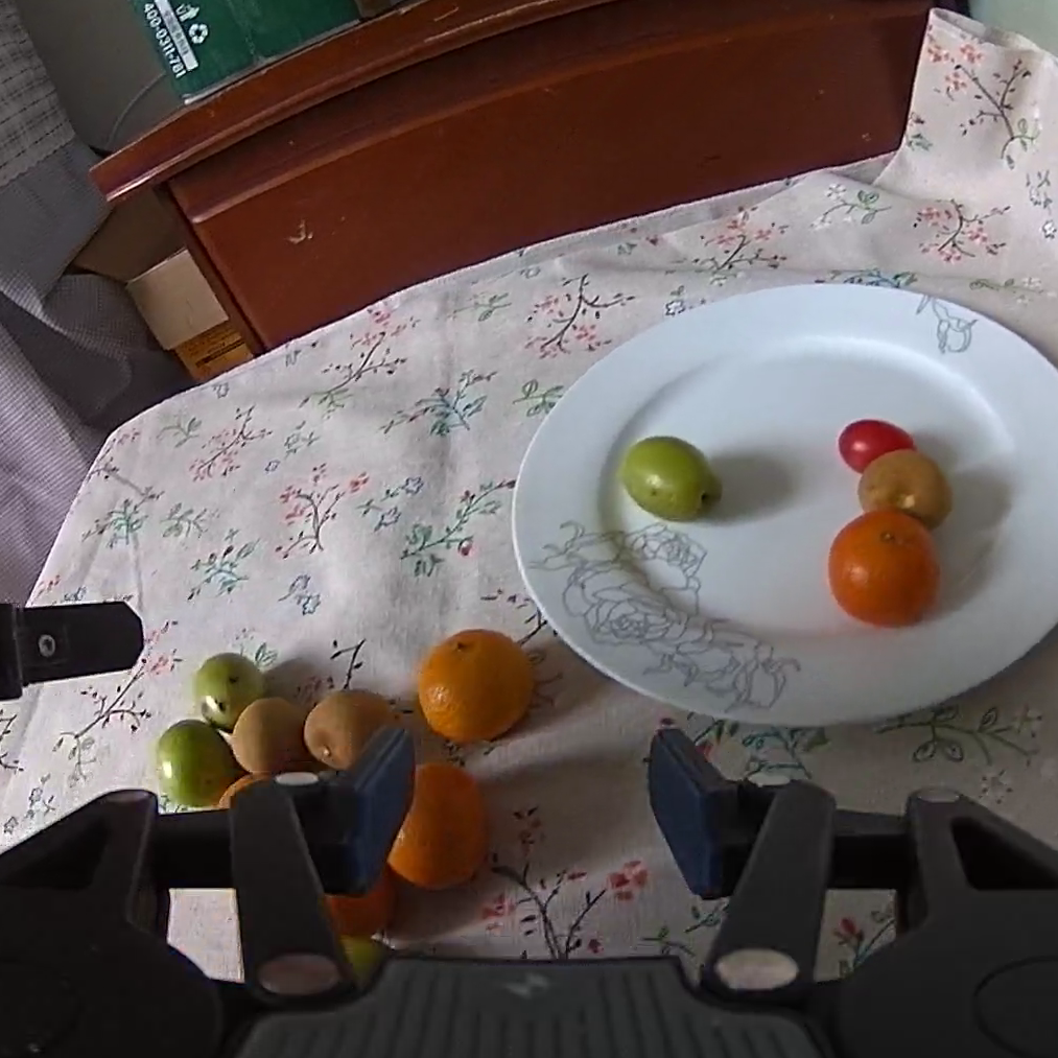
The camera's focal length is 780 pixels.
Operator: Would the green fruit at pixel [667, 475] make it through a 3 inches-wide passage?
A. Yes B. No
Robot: A
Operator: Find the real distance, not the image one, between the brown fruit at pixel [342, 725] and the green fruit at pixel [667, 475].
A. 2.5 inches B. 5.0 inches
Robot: B
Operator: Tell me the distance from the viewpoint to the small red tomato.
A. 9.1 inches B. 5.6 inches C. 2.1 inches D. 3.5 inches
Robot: A
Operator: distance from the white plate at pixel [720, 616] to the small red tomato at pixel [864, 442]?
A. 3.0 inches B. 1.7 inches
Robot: A
